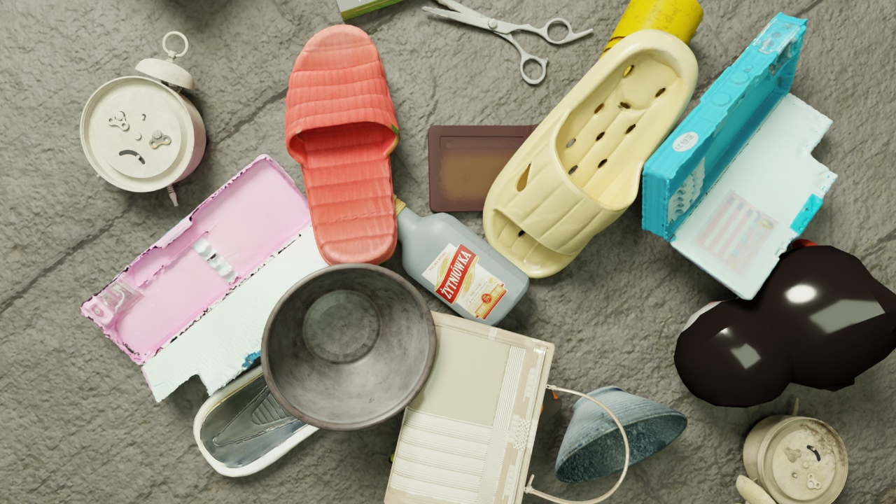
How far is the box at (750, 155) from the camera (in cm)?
60.2
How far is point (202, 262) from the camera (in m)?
0.589
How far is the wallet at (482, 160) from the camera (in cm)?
64.7
